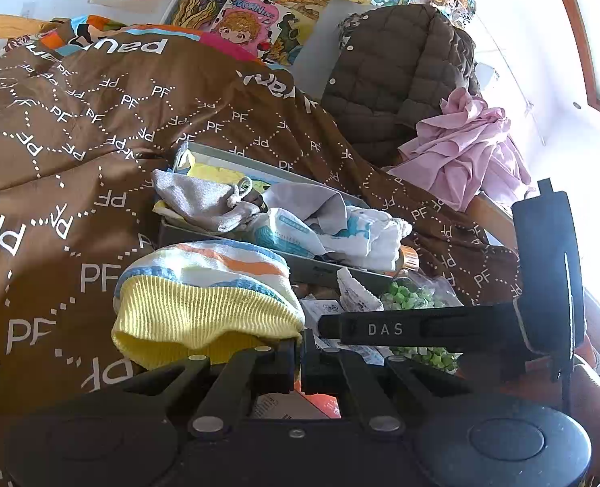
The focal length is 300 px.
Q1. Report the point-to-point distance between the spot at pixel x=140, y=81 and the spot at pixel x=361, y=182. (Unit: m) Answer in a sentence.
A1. My estimate is 0.482 metres.

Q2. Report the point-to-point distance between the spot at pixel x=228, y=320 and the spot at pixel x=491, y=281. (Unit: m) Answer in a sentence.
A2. My estimate is 0.487 metres.

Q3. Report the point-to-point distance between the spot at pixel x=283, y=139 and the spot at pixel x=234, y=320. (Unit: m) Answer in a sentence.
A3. My estimate is 0.510 metres.

